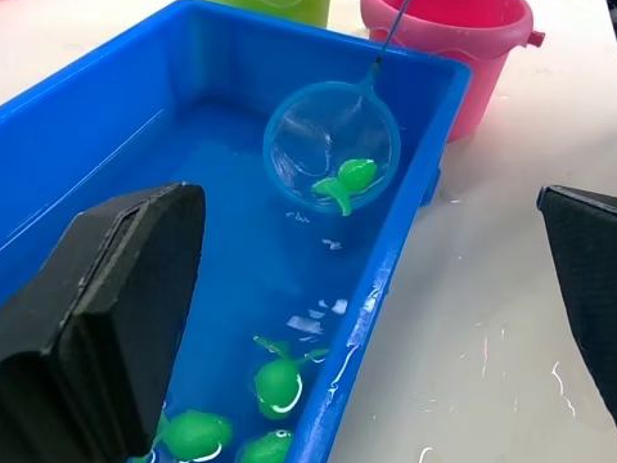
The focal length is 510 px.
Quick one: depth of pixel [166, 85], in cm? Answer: 32.1 cm
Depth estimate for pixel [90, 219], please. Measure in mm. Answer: 71 mm
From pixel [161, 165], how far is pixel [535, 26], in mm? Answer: 432 mm
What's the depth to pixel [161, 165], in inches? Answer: 12.5 in
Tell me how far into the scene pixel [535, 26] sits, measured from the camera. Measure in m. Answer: 0.521 m
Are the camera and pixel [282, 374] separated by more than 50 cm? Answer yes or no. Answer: no
